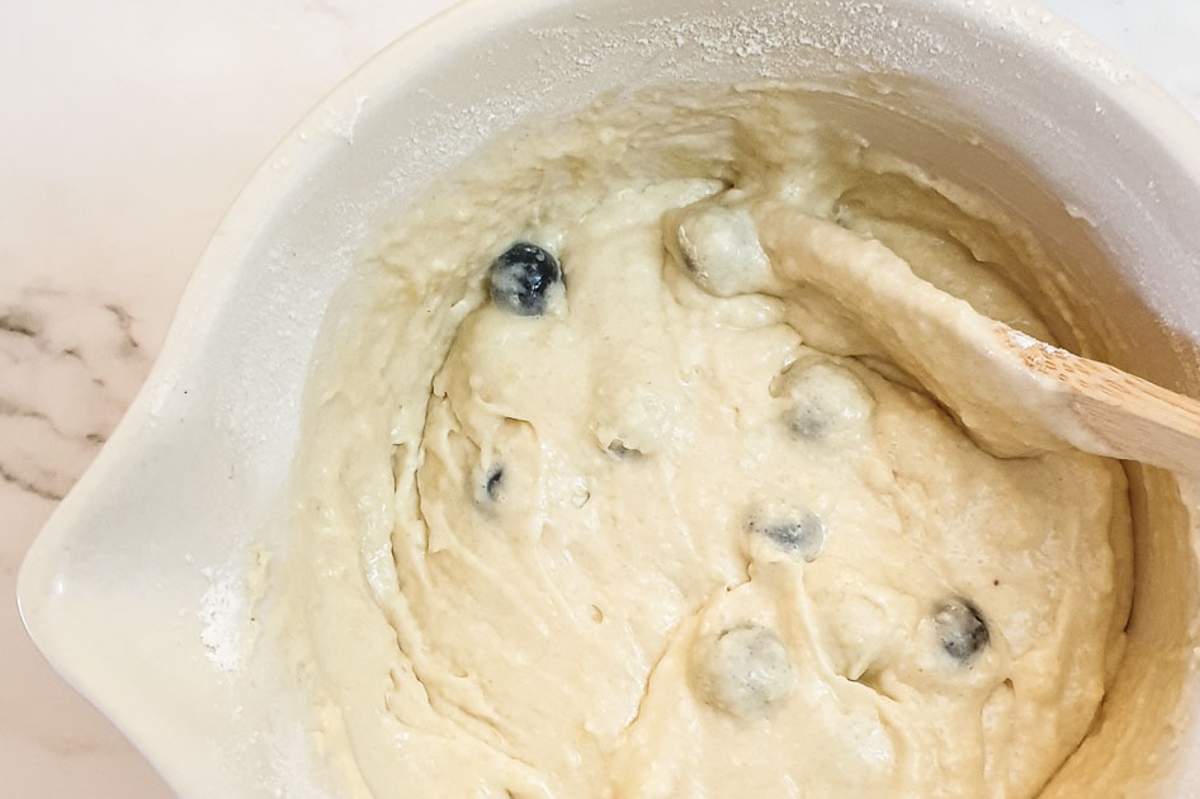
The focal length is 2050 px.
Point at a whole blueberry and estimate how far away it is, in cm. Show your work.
Position in the image: (741, 671)
Edge pixels: (689, 670), (794, 672)
Apparent size = sqrt((794 - 689)^2 + (672 - 670)^2) = 105 px
Real size: about 1.8 cm
Distance = focal length * real size / apparent size = 2050 * 1.8 / 105 = 35.1 cm
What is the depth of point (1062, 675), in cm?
35.1
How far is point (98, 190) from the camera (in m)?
0.376
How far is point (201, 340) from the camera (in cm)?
29.9
